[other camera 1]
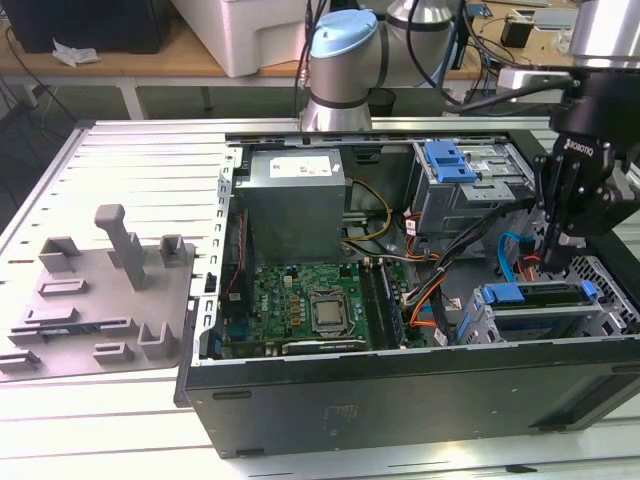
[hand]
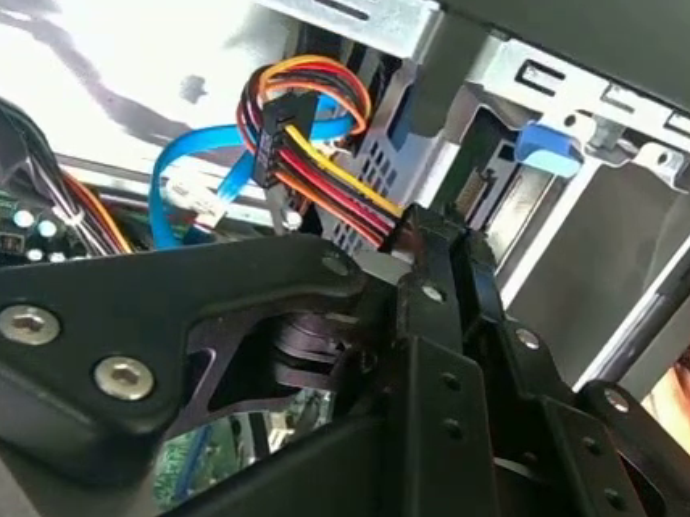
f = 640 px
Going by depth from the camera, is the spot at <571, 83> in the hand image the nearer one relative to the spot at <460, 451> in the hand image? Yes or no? No.
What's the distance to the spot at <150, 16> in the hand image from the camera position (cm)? Approximately 27.7 cm.
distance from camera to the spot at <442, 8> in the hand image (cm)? Approximately 12.5 cm.
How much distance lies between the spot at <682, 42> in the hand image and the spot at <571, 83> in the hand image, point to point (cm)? Approximately 2.6 cm.
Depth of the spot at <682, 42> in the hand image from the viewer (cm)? Approximately 13.7 cm.
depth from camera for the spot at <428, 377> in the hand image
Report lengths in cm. Approximately 9.1 cm.
